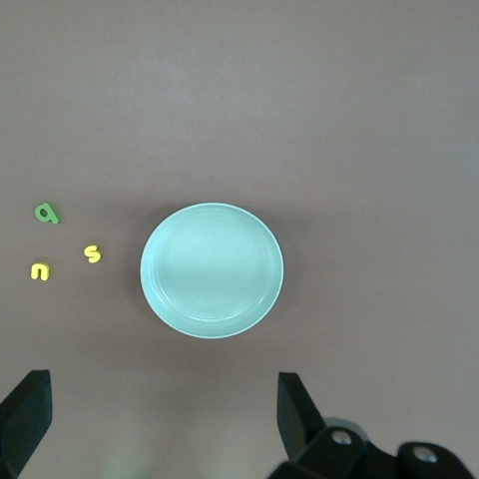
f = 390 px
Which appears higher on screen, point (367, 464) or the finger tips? The finger tips.
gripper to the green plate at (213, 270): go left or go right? Right.
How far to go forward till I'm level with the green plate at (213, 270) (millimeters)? Approximately 394 millimeters.
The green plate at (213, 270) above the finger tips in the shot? Yes.
